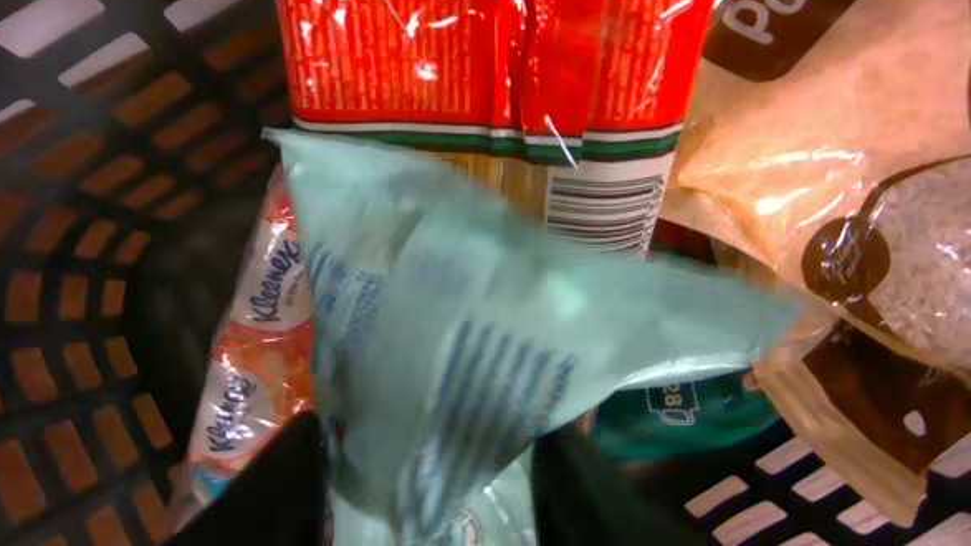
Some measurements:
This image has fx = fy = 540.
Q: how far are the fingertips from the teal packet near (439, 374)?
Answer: Close to 2.0 cm.
